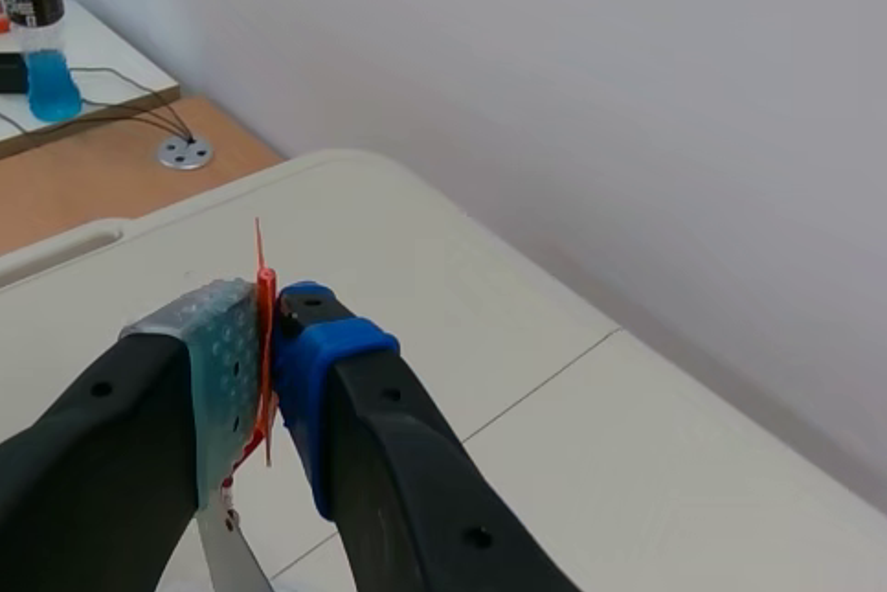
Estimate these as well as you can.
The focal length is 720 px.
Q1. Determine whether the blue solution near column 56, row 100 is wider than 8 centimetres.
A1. No.

